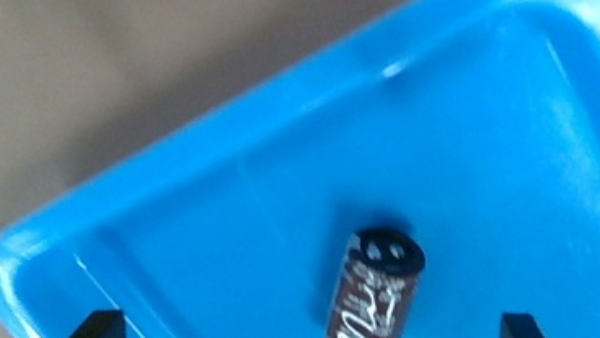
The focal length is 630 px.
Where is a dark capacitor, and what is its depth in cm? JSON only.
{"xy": [370, 312], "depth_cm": 23.4}
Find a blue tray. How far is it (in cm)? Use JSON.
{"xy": [560, 134], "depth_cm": 22.7}
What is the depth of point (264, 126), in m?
0.21
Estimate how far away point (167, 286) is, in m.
0.28
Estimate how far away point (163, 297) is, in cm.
27.8
